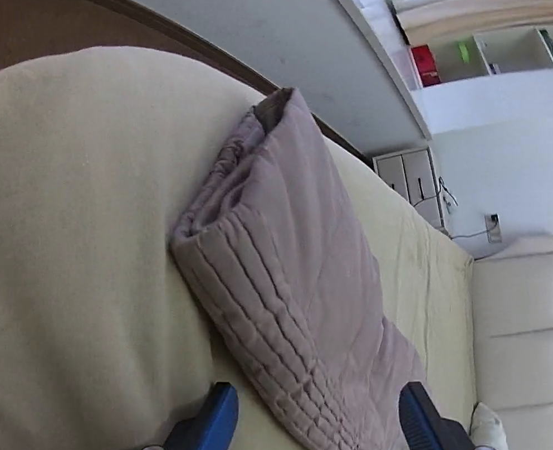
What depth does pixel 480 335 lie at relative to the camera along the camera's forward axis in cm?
152.6

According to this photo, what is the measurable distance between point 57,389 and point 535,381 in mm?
2045

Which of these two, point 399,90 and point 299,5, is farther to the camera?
point 399,90

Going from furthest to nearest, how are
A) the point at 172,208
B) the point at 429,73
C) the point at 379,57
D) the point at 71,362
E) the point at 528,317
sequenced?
the point at 429,73, the point at 528,317, the point at 379,57, the point at 172,208, the point at 71,362

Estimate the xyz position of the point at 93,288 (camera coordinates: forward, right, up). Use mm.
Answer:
(80, -49, -14)

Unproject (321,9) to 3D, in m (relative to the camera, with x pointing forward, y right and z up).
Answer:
(0.854, 0.105, 0.642)

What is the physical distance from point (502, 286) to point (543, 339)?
0.386 m

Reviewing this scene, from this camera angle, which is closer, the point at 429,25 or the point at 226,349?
the point at 226,349

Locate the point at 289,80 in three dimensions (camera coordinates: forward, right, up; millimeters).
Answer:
(1204, 37, 546)

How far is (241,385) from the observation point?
0.118 meters

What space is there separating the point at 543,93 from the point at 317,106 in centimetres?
123.8

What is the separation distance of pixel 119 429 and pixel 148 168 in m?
0.078

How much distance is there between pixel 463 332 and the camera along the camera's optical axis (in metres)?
1.146

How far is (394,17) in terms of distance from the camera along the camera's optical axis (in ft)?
5.333

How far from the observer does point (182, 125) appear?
0.121 m

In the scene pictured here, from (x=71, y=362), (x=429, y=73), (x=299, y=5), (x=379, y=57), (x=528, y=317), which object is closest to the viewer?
(x=71, y=362)

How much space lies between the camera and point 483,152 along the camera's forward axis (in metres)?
1.751

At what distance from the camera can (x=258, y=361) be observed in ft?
0.374

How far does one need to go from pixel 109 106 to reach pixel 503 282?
192.0cm

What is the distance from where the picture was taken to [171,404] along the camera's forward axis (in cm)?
8.9

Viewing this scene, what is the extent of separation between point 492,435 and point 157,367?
1.691 meters

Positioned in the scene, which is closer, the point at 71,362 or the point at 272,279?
the point at 71,362

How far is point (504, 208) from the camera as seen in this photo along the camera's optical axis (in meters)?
1.669
